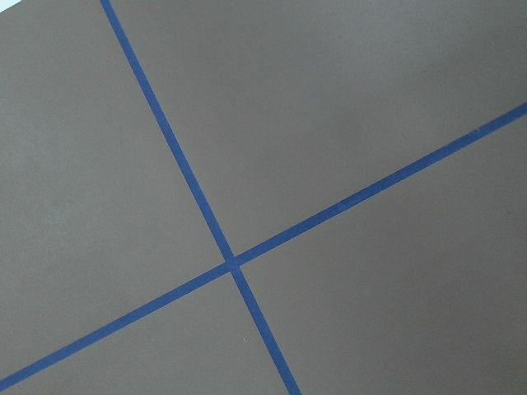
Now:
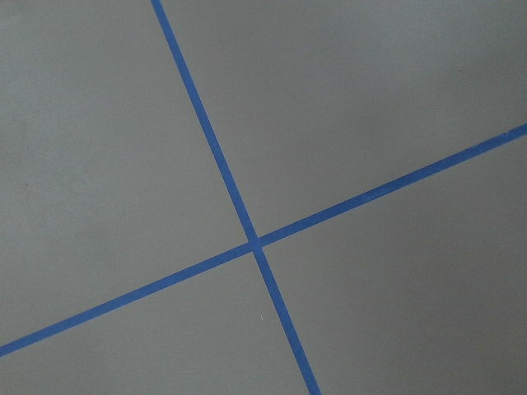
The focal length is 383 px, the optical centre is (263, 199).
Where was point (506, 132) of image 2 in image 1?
[478, 129]
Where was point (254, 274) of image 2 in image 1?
[234, 295]
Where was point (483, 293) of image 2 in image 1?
[469, 295]
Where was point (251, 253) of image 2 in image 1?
[229, 274]
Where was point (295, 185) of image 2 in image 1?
[268, 199]
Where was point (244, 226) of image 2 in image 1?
[219, 246]
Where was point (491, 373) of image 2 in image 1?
[484, 378]
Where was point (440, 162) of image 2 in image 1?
[414, 164]
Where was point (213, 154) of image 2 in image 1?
[183, 174]
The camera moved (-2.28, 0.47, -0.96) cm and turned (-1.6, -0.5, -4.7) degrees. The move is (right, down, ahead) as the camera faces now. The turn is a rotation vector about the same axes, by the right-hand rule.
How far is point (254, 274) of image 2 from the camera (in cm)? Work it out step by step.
Same point in image 1: (234, 295)
Lens distortion: small
With the camera's turn undone = (234, 295) rotated by (1.6, 0.5, 4.7) degrees = (230, 281)
Parallax in x = 230 - 254 = -24 px
Pixels from centre = 230 - 263 = -33 px
Depth = (focal length * move right - pixels from centre * move ahead) / parallax = (383 * (-2.28) - (-33) * (-0.96)) / (-24) = (-873.24 - 31.68) / (-24) = -904.92 / (-24) = 37.7 cm
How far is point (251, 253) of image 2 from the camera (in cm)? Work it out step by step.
Same point in image 1: (229, 274)
Lens distortion: small
With the camera's turn undone = (229, 274) rotated by (1.6, 0.5, 4.7) degrees = (227, 260)
Parallax in x = 227 - 251 = -24 px
Pixels from centre = 227 - 263 = -36 px
Depth = (focal length * move right - pixels from centre * move ahead) / parallax = (383 * (-2.28) - (-36) * (-0.96)) / (-24) = (-873.24 - 34.56) / (-24) = -907.8 / (-24) = 37.8 cm
